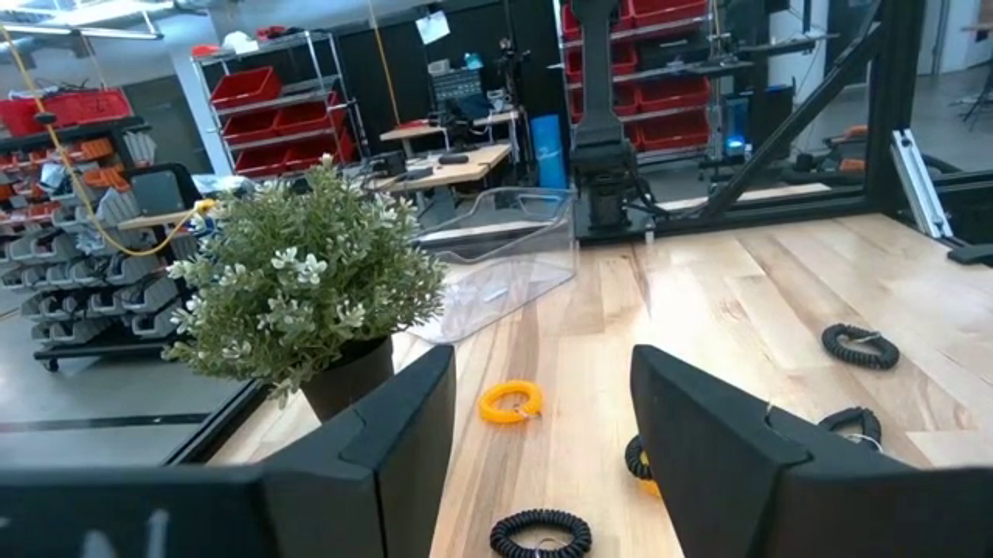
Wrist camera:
- Gripper's leading side when heading for the plant, camera view: left or right?
- Left
- To push the plant off the nearer of the photo's left and right edges, which side of it do I poke, left or right?
- Right
